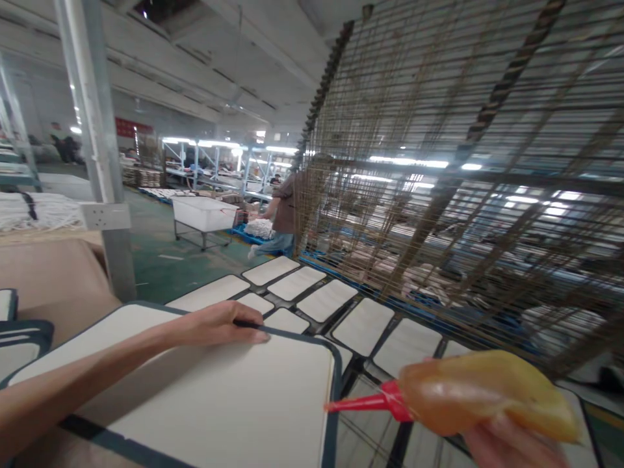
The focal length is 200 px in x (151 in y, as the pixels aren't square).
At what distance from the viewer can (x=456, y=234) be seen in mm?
3264

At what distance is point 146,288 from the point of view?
56.70 inches

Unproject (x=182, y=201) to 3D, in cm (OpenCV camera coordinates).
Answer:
(-151.4, -50.5, 223.1)

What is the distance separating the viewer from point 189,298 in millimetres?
746

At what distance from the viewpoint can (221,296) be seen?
2.571ft

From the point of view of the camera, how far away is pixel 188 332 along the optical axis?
194 millimetres

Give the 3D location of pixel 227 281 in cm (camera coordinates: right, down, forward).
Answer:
(-38.8, 28.6, 88.7)

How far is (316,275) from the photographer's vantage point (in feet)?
3.463

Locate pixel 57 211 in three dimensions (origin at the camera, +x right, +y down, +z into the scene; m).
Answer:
(-1.468, -0.172, 1.031)

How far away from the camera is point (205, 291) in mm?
809

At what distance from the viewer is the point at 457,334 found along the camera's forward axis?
2.625 ft

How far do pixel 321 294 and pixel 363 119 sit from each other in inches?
36.20

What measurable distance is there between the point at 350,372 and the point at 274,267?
629mm

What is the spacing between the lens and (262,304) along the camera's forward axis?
0.771m

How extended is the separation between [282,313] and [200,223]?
197.3 centimetres
